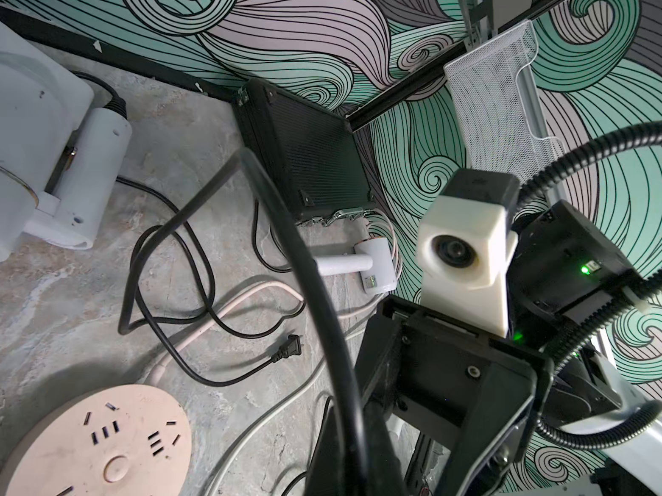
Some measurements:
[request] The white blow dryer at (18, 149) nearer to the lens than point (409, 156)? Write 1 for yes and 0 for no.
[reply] 1
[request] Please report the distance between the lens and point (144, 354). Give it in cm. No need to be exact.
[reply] 28cm
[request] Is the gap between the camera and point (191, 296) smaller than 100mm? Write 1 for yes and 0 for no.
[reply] 0
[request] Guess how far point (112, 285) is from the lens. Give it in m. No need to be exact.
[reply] 0.27m
